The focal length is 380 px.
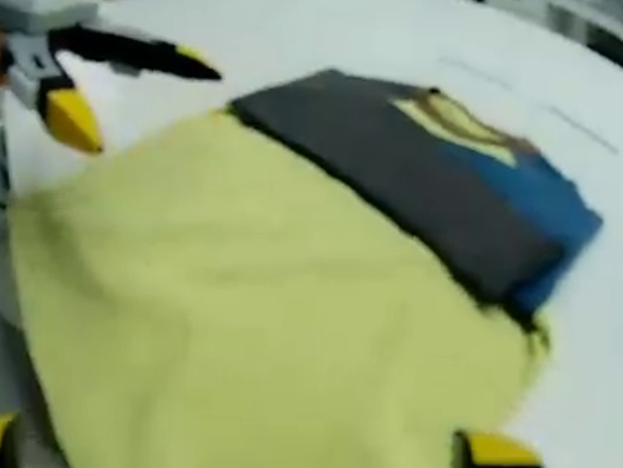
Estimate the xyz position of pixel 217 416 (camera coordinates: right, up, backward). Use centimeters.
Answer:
(-4.1, -8.5, -15.9)

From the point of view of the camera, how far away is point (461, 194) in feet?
0.889

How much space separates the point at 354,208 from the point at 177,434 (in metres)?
0.181

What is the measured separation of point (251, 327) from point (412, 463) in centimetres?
10.8

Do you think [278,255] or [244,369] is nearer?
[244,369]

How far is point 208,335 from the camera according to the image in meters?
0.191

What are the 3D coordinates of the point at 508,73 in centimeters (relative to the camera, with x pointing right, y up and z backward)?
(31.0, 23.9, -48.7)

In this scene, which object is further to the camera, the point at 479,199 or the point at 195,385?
the point at 479,199

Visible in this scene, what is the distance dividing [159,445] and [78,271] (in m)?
0.137

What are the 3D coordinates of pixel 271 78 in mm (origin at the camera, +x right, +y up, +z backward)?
(-41, 188, -433)

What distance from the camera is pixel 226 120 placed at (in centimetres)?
35.5

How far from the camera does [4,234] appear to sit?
25.8cm

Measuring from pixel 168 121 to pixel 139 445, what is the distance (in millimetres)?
317

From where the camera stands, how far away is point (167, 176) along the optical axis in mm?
293

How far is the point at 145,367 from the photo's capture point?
0.572 feet

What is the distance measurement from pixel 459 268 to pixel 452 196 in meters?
0.068

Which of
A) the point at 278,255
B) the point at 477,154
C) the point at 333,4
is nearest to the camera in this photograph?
the point at 278,255

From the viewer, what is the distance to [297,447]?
15.1 centimetres

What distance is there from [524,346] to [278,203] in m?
0.187

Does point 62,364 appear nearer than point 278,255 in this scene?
Yes

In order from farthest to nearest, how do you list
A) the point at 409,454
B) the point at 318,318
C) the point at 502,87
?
the point at 502,87 → the point at 318,318 → the point at 409,454

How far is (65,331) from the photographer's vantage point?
186 millimetres

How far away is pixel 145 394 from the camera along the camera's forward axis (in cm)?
16.4
